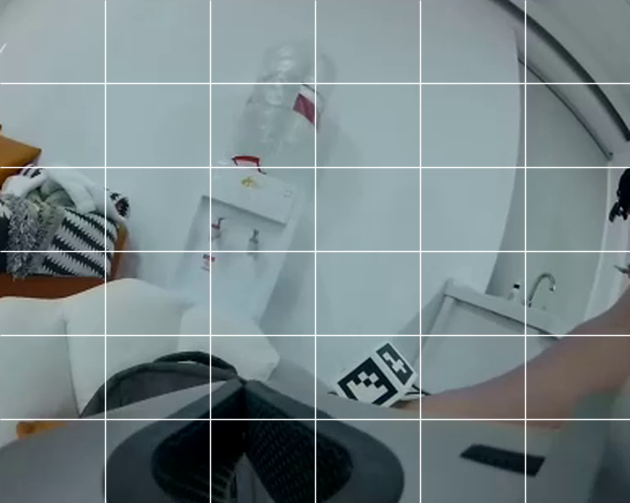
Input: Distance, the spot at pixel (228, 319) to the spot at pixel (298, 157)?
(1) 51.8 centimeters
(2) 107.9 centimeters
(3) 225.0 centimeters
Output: 1
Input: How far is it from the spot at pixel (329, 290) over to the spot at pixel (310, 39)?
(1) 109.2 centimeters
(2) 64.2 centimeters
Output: 1
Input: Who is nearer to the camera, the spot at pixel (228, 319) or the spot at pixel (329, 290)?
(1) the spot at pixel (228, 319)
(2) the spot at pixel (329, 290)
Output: 1
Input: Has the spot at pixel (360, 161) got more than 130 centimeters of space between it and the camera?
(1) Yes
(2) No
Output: 2
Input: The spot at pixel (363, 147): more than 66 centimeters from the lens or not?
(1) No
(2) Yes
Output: 2
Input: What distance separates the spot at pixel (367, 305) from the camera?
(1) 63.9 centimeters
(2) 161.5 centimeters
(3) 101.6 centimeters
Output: 3
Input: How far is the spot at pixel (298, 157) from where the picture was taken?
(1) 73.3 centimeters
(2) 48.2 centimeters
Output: 1
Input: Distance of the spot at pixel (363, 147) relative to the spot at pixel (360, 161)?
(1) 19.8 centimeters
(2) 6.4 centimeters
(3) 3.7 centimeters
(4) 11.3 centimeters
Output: 2
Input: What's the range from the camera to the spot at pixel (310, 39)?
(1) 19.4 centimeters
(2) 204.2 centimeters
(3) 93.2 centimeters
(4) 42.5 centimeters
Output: 3
